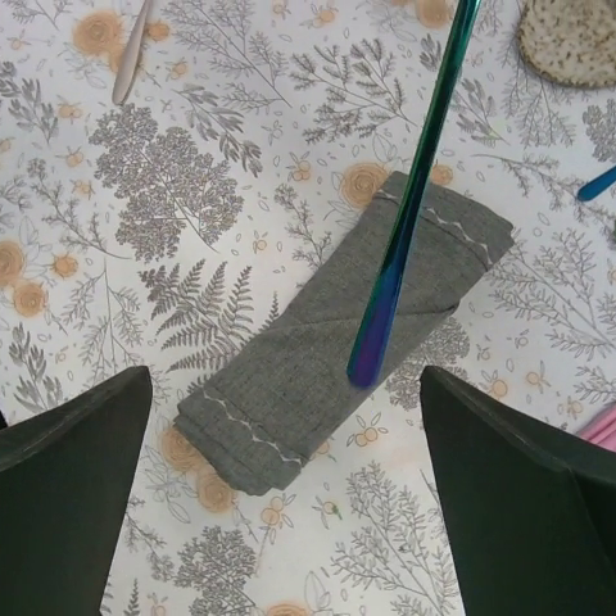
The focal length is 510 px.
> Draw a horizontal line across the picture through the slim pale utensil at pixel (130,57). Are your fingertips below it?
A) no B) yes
B
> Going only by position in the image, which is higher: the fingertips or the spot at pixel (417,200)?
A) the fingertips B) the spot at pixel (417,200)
B
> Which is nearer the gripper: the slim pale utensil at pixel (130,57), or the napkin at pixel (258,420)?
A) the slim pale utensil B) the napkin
B
